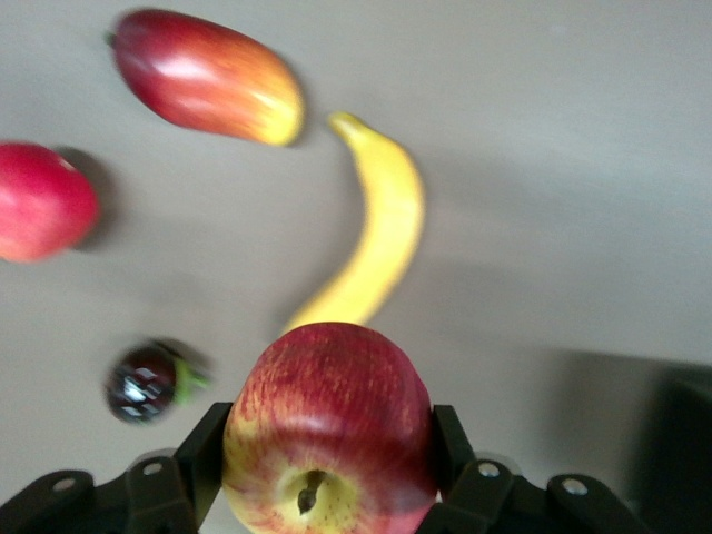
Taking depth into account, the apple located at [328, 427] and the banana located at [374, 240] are 200 millimeters apart.
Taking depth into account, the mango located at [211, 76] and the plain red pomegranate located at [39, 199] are 135 millimeters apart.
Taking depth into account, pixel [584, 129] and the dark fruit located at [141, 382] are 385 millimeters apart.
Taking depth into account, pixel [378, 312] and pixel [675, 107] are 272 millimeters apart.
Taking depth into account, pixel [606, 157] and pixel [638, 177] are 31 millimeters apart.
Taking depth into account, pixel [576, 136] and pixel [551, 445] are 284 millimeters apart.
